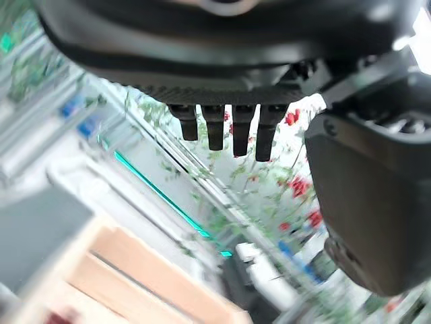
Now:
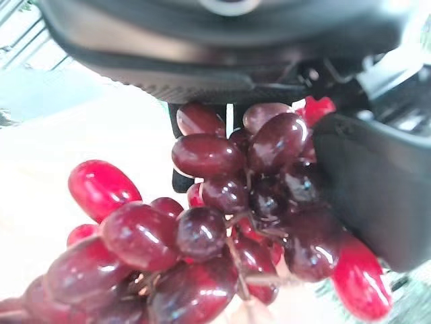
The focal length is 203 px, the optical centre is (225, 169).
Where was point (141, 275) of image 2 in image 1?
out of view
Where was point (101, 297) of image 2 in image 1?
out of view
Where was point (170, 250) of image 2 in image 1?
out of view
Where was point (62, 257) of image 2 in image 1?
out of view
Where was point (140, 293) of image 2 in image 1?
out of view
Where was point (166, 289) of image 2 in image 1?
out of view
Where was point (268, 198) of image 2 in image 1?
out of view
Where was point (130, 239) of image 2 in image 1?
out of view
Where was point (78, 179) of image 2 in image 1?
out of view
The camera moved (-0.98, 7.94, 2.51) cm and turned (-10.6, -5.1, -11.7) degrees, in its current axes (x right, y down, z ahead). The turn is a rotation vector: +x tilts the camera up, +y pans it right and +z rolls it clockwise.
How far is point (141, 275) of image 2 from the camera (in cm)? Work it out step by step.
In image 1: out of view, so can't triangulate
Estimated depth: about 7.0 cm
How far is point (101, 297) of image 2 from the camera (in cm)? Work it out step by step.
In image 1: out of view, so can't triangulate
Estimated depth: about 6.4 cm
